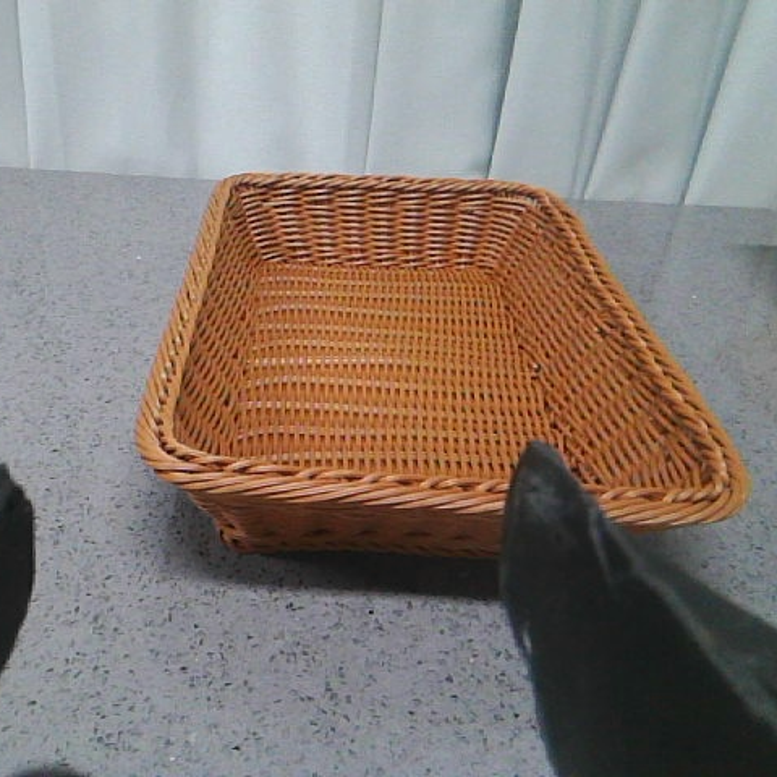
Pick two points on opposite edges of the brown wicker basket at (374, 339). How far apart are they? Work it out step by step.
Real size: about 24.4 cm
Edge pixels: (155, 360), (681, 369)
Size in the image = sqrt((681 - 155)^2 + (369 - 360)^2) = 526 px
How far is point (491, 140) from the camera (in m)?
0.729
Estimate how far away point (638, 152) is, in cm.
74.1
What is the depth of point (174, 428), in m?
0.317
